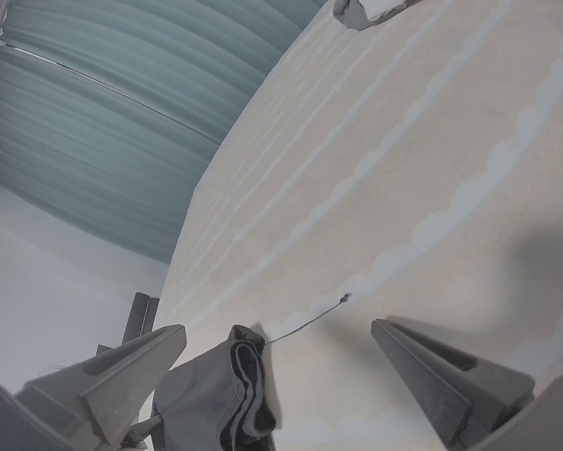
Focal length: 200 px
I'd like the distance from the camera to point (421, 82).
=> 12.4 centimetres
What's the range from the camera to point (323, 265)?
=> 14.4 centimetres
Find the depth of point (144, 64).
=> 95.5 centimetres
